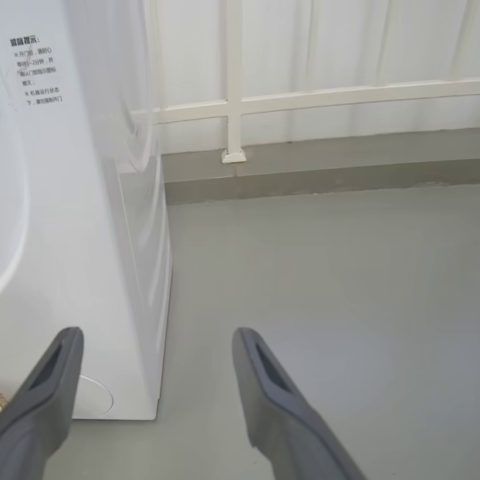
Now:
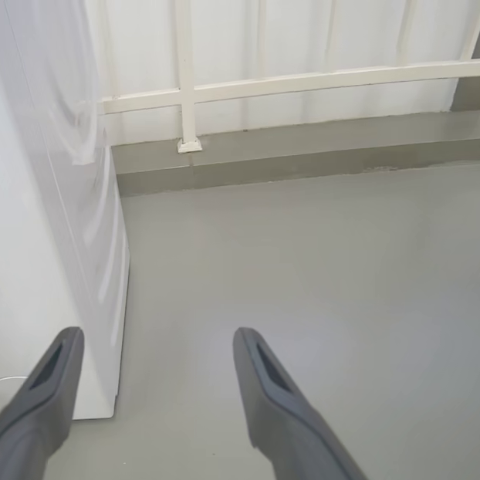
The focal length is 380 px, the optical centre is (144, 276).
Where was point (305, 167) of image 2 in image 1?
[352, 181]
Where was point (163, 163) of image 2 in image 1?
[207, 173]
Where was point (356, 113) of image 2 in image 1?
[406, 126]
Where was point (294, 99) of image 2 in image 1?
[342, 111]
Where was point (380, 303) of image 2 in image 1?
[430, 321]
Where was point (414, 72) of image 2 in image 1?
[469, 86]
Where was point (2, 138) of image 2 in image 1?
[80, 147]
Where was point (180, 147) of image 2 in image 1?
[224, 157]
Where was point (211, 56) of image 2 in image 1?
[259, 69]
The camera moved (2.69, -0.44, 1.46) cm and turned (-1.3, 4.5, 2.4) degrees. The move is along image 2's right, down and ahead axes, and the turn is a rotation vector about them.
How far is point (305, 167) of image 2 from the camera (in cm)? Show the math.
Match in image 1: (352, 181)
Lens distortion: small
Without the rotation = (352, 181) rotated by (1.3, -4.5, -2.4) degrees = (312, 168)
Disparity in x = 312 - 305 = 7 px, too small to triangulate
Depth ≈ 100.1 cm
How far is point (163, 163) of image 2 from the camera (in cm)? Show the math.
Match in image 1: (207, 173)
Lens distortion: small
Without the rotation = (207, 173) rotated by (1.3, -4.5, -2.4) degrees = (172, 163)
Disparity in x = 172 - 163 = 9 px, too small to triangulate
Depth ≈ 102.7 cm
